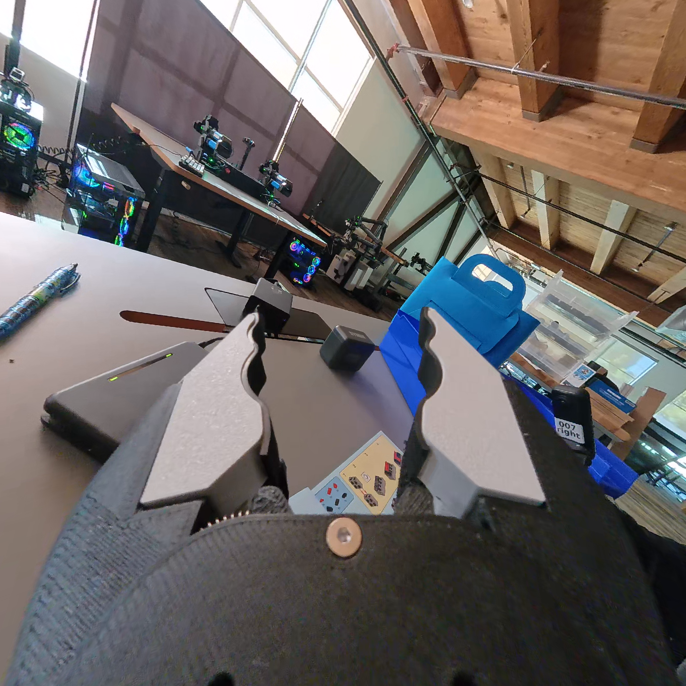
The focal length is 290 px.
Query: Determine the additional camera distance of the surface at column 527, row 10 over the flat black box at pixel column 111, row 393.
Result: ~2.21 m.
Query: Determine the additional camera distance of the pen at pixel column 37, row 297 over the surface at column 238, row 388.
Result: ~0.15 m.
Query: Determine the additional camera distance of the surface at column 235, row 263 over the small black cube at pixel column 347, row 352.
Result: ~2.59 m.
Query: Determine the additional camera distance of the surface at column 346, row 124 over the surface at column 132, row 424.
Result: ~3.77 m.
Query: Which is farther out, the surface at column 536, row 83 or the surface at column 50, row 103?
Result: The surface at column 536, row 83.
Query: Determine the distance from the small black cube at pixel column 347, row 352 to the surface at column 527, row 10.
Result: ~3.74 m.
